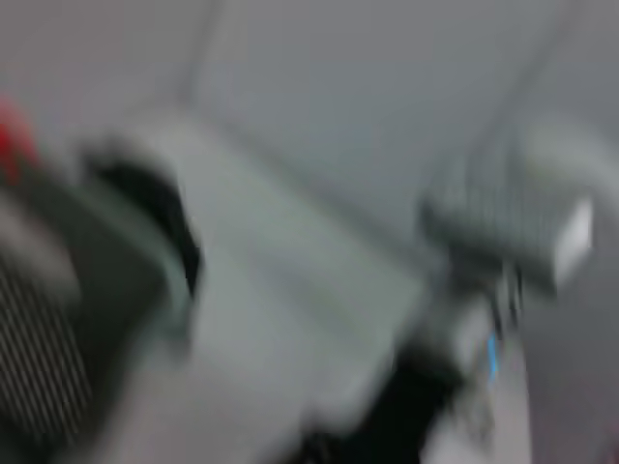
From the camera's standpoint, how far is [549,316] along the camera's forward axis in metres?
0.807

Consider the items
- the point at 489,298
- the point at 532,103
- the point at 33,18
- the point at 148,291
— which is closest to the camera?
the point at 148,291

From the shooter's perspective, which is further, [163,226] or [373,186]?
[373,186]

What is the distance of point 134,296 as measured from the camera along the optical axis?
0.288m

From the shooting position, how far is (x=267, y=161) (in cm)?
85.0

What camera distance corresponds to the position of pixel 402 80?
2.516 ft

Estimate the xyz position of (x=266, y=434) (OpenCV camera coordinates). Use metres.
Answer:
(-0.031, 0.165, 0.491)

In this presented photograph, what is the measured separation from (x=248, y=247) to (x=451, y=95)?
33.2 cm

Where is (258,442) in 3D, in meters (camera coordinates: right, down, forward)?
(-0.036, 0.168, 0.482)

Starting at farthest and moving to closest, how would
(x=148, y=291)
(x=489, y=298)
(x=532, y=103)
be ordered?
(x=532, y=103) → (x=489, y=298) → (x=148, y=291)

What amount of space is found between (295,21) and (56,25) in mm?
327

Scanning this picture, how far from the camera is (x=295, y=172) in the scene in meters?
0.862

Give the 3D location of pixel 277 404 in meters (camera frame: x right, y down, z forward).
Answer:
(-0.023, 0.149, 0.521)

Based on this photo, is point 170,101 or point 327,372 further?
point 170,101

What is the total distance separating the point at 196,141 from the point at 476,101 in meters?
0.368

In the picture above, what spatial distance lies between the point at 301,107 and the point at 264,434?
47.3 centimetres

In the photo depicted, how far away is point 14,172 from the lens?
306mm

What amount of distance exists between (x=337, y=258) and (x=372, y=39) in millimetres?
282

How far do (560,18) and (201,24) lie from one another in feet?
1.475

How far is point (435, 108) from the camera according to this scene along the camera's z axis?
77.4 centimetres

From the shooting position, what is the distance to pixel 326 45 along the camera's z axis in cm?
76.8

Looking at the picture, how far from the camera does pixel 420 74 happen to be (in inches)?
29.87

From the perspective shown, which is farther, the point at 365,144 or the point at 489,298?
the point at 365,144
